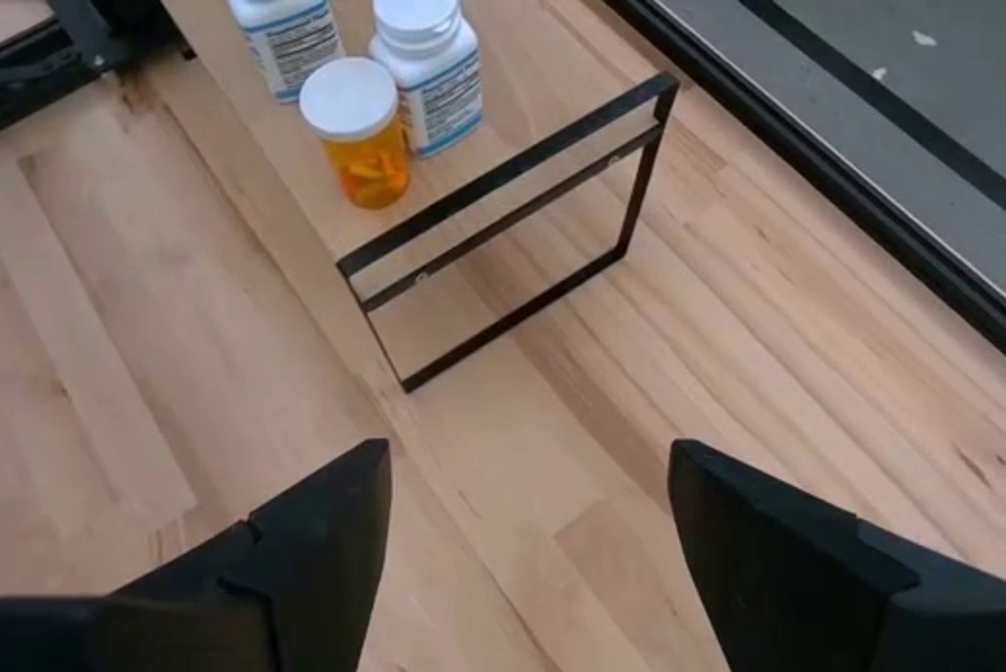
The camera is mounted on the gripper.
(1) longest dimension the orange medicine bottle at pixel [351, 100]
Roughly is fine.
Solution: 74 mm
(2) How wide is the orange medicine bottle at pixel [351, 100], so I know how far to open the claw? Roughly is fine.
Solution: 38 mm
